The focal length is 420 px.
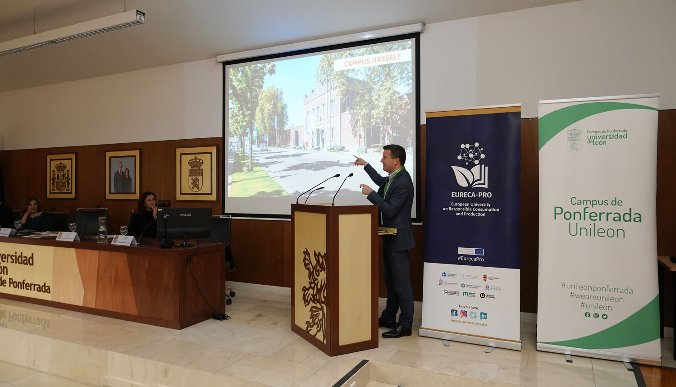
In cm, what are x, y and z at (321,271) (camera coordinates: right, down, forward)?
(-13, 64, 347)

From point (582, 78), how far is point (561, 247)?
1692 mm

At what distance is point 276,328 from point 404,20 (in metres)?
3.43

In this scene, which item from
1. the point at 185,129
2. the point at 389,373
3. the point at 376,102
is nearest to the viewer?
the point at 389,373

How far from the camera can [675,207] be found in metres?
3.77

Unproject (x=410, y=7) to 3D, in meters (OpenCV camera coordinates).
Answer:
(0.72, -1.84, 4.20)

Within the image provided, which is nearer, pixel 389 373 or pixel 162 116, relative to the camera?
pixel 389 373

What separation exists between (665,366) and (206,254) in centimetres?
401

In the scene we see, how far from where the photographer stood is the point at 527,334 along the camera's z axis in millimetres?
3889

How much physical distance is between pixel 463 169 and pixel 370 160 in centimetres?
136

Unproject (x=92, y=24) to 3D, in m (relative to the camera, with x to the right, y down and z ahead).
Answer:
(-2.48, -1.71, 4.29)

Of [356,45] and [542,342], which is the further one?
[356,45]

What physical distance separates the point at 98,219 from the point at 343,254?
3768 millimetres

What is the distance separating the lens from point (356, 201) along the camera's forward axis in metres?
4.91

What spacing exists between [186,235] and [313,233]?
54.1 inches

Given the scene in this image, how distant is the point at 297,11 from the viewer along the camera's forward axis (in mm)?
4340

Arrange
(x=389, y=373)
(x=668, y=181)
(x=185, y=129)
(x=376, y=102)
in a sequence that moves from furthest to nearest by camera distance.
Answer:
(x=185, y=129)
(x=376, y=102)
(x=668, y=181)
(x=389, y=373)

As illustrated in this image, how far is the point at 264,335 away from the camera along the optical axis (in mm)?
3883

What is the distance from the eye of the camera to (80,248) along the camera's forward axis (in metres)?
4.48

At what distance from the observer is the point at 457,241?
3721mm

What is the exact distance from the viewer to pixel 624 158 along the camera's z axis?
3.29 metres

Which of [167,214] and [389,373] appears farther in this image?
[167,214]

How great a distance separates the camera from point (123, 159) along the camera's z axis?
21.4ft
